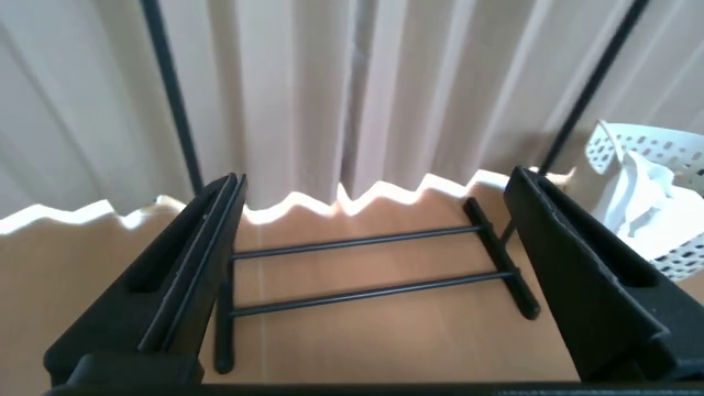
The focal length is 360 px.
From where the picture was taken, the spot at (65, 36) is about 27.2in away.
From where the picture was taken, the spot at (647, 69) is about 39.5in away.
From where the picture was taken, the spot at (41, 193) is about 37.9in away.
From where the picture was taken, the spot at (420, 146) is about 40.5in away.
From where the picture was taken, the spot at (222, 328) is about 31.5in away.
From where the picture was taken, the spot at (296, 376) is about 30.0in away.
